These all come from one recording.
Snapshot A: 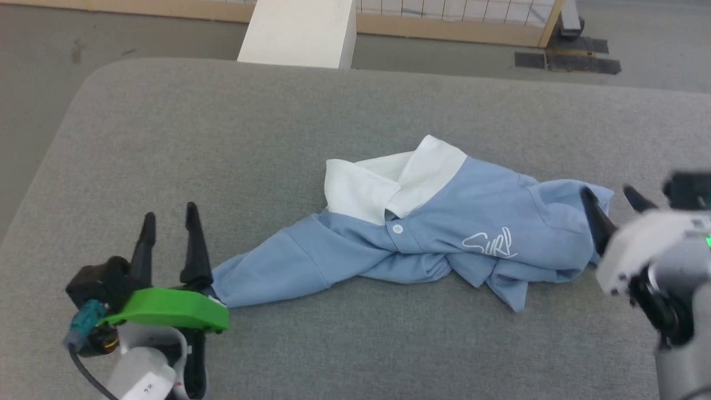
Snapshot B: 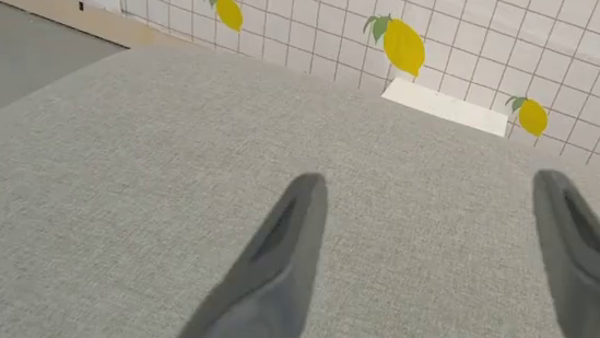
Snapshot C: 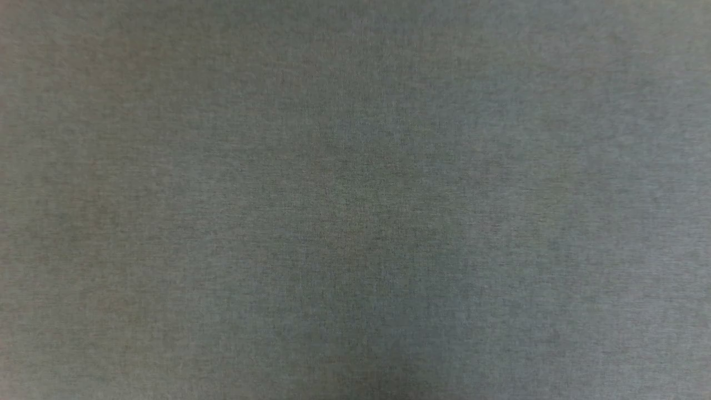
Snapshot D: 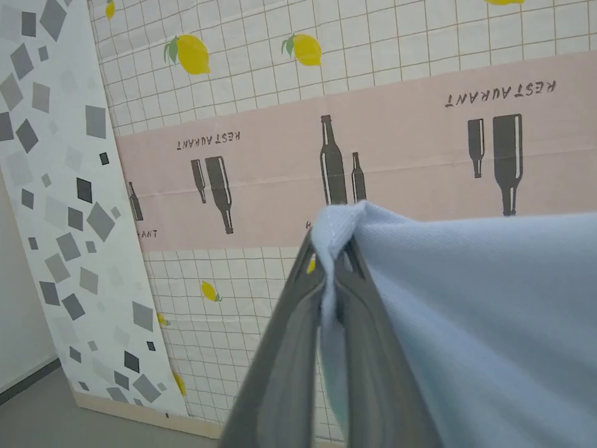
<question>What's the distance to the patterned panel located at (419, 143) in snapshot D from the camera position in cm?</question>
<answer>55.0</answer>
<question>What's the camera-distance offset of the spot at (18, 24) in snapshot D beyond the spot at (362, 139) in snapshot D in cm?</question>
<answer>21.0</answer>
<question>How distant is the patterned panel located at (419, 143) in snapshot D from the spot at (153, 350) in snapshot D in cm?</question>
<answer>91.7</answer>
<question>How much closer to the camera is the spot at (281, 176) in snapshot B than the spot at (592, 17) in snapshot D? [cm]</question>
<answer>9.0</answer>
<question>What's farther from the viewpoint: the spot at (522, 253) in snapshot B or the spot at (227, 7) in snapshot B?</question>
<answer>spot at (227, 7) in snapshot B</answer>
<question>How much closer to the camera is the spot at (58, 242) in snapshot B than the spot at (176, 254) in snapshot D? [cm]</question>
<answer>52.6</answer>
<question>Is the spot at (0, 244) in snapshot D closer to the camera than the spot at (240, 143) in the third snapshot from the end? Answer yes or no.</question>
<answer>no</answer>
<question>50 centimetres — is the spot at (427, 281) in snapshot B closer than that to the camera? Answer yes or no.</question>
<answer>yes</answer>
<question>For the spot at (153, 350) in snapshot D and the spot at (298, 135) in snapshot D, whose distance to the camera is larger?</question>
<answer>spot at (153, 350) in snapshot D</answer>
